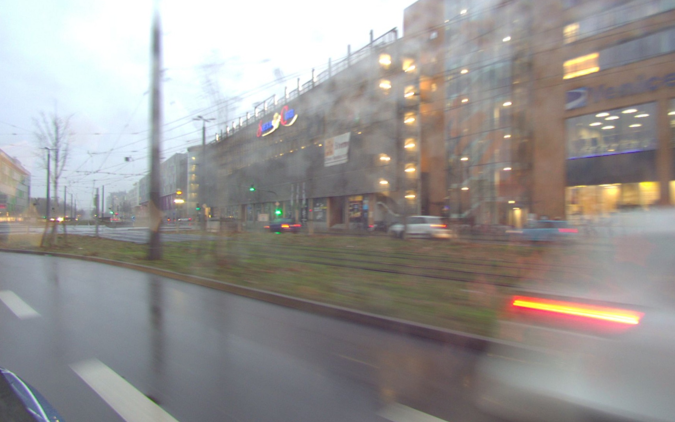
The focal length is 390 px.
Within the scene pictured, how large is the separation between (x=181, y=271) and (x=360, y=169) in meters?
43.9

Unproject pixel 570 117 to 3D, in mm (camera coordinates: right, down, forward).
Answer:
(20995, -8101, 34618)

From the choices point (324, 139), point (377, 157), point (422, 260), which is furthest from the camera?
point (324, 139)

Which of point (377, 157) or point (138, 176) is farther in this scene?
point (377, 157)

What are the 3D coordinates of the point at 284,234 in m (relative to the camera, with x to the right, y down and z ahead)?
(-4.56, 1.95, 34.26)

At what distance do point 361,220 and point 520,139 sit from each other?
22.0m

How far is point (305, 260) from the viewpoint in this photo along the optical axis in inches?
568

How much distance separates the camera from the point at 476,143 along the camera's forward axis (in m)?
39.2

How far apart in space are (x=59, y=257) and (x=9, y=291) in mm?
7168

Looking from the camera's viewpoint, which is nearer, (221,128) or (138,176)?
(221,128)

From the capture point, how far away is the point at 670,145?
2869 cm

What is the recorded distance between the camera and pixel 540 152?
3674 centimetres

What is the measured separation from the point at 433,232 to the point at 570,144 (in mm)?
20801

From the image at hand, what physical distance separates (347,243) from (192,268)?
1352 cm

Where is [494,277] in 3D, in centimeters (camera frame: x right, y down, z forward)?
(408, 167, 1009)

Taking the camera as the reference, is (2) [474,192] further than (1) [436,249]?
Yes

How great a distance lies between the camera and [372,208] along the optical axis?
50.1m

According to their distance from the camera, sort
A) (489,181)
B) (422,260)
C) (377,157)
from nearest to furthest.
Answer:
1. (422,260)
2. (489,181)
3. (377,157)

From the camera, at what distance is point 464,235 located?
74.3ft

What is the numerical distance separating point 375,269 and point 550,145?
31.7 meters

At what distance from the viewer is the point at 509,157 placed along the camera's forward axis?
39325mm

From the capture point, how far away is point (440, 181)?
1867 inches

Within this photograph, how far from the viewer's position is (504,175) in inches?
1415
